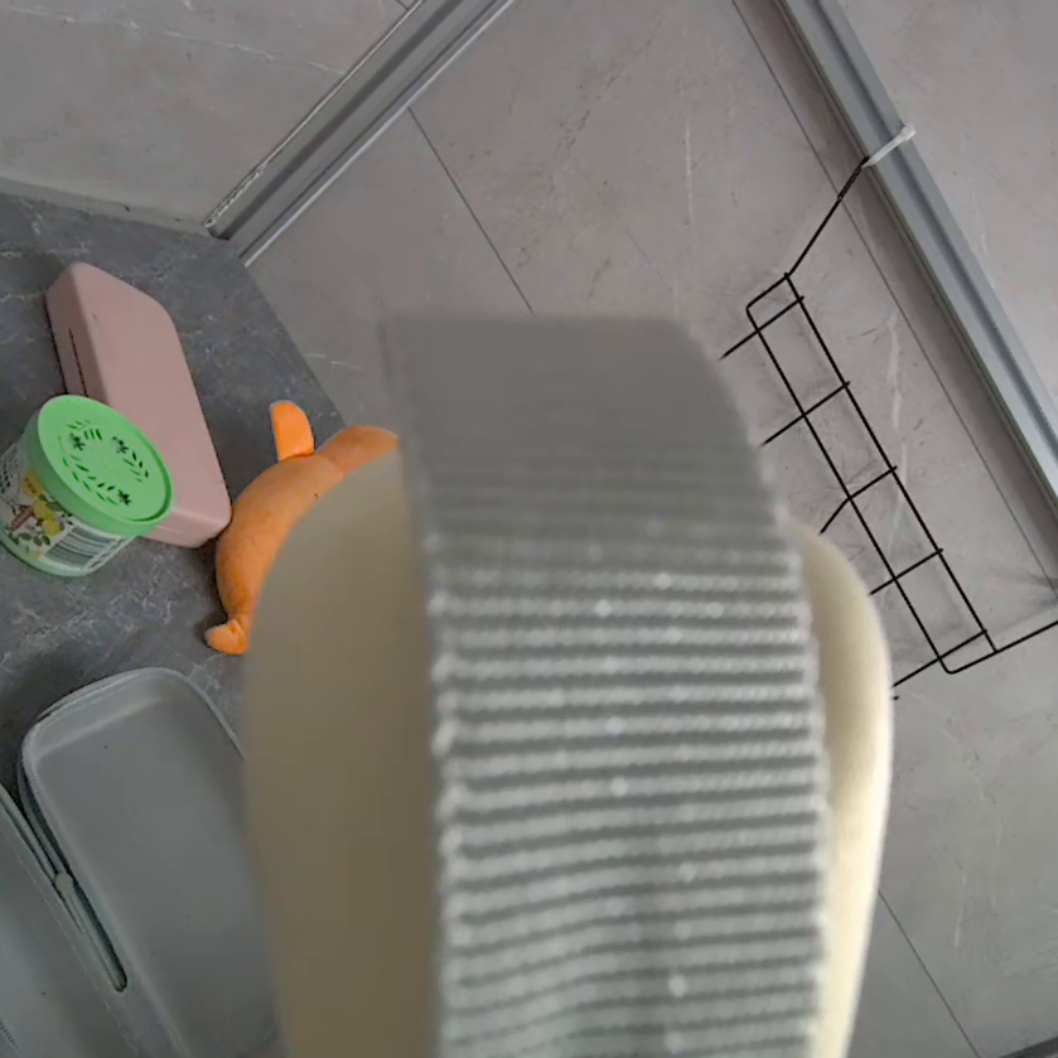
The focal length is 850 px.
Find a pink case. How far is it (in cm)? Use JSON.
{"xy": [119, 344], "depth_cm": 48.6}
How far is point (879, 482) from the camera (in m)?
0.710
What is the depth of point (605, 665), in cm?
5.1
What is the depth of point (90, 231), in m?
0.566
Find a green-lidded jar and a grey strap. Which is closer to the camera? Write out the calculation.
Green-lidded jar: at (76, 492), depth: about 38.2 cm
Grey strap: at (631, 764), depth: about 5.1 cm
Depths: 5.1 < 38.2
Answer: grey strap
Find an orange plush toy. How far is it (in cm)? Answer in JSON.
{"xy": [278, 497], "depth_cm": 51.7}
